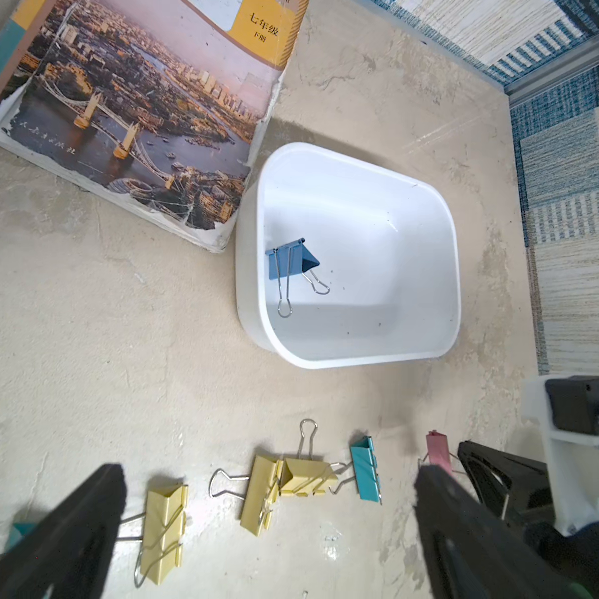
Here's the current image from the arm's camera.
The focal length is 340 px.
Q1. Camera view: the book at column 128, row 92 left or right of the gripper?
A1. For the book, it's left.

Q2. how much further forward from the jaw tips to the book
Report lengths in millimetres.
A2. Approximately 212 millimetres.

Q3. up or down in the cam view to aim at the book
A3. Up, in its own frame.

